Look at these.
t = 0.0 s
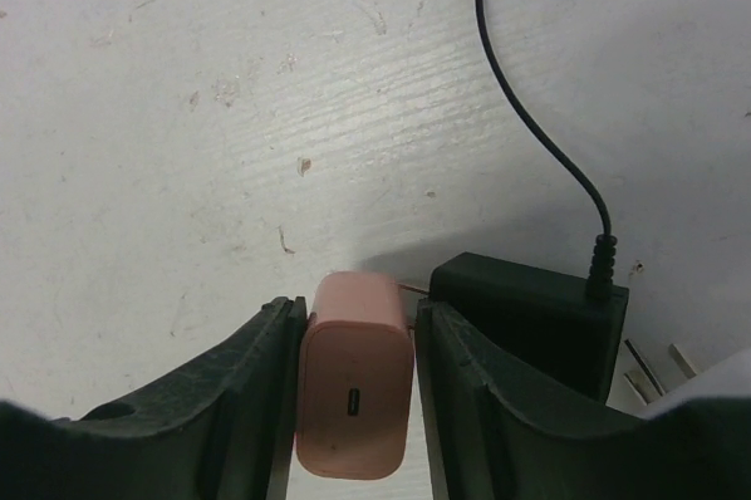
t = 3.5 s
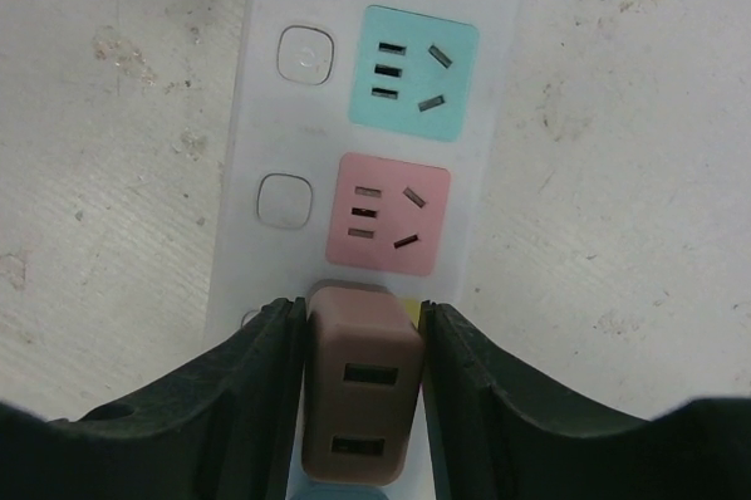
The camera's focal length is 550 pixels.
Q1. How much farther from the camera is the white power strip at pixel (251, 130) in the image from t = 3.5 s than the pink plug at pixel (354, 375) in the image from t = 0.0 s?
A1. 0.030 m.

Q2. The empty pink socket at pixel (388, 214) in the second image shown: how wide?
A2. 0.034 m.

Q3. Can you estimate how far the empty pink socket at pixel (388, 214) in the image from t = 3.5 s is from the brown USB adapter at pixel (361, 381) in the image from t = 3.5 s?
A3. 0.059 m.

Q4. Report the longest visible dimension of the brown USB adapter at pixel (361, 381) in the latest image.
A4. 0.047 m.

